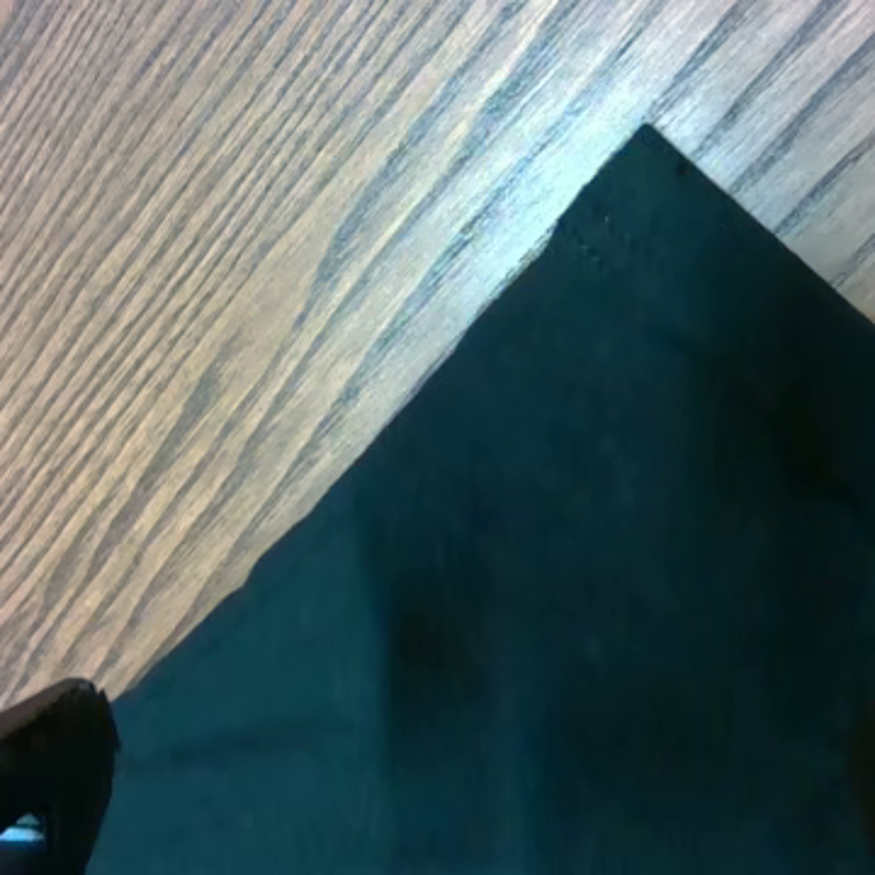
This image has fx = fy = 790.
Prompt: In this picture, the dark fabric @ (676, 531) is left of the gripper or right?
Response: Right.

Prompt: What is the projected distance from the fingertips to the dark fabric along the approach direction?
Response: Roughly 1.9 inches.

